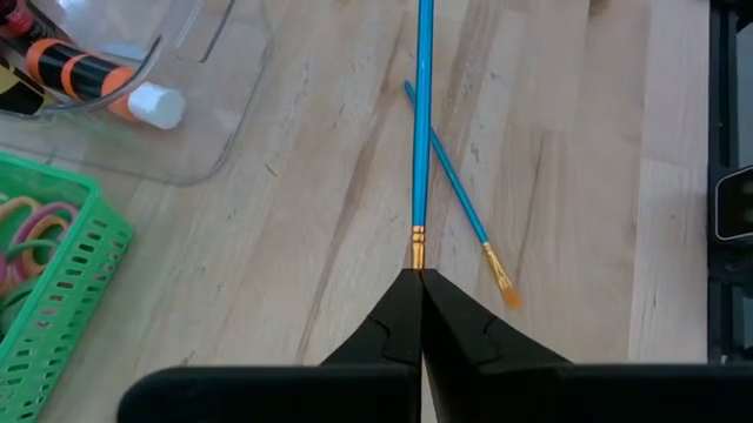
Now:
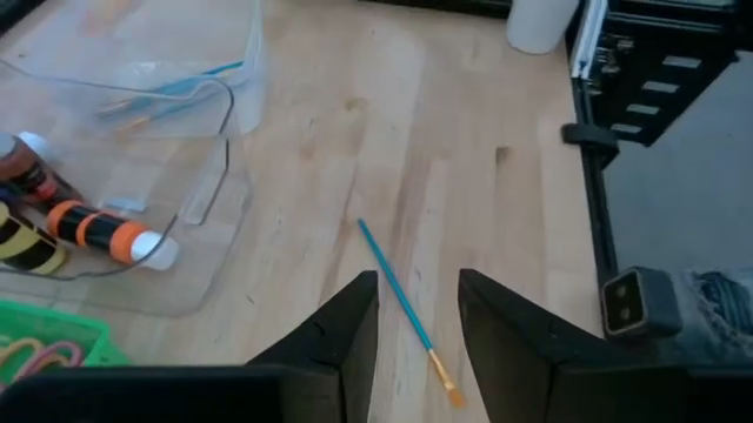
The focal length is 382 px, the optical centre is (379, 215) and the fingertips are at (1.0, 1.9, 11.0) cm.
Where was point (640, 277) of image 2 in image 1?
out of view
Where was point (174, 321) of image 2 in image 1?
[183, 190]
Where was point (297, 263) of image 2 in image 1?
[326, 131]
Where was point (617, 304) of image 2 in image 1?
[738, 205]
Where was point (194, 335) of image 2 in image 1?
[206, 208]
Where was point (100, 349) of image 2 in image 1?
[91, 209]
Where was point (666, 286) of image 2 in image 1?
out of view
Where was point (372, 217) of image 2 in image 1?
[421, 81]
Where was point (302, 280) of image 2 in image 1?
[333, 151]
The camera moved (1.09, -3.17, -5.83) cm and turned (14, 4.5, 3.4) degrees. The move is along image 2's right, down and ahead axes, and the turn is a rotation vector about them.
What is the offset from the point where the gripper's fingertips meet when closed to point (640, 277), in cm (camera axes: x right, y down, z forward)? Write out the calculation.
In image 1: out of view, so can't triangulate
Estimated depth ~ 27.6 cm
Right of the camera ~ 19.1 cm
Down from the camera ~ 4.6 cm
Offset = (right, down, depth) - fingertips = (19.1, 4.6, 27.6) - (1.0, 1.9, 11.0) = (18.1, 2.7, 16.6) cm
Would closing now pinch that exact spot? no
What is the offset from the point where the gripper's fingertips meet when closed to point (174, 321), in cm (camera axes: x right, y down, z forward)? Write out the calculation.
In image 1: (183, 190)
Lens distortion: small
With the camera's turn undone = (183, 190) rotated by (-14, -4.5, -3.4) degrees = (141, 299)
Parallax in x = 141 - 174 = -33 px
Pixels from centre = 141 - 379 = -238 px
Depth = (focal length * move right - pixels from centre * move ahead) / parallax = (382 * 1.09 - (-238) * (-5.83)) / (-33) = (416.38 - 1387.54) / (-33) = -971.16 / (-33) = 29.4 cm
Right of the camera ~ -15.9 cm
Down from the camera ~ 8.3 cm
Offset = (right, down, depth) - fingertips = (-15.9, 8.3, 29.4) - (1.0, 1.9, 11.0) = (-16.9, 6.4, 18.4) cm
Would closing now pinch that exact spot? no
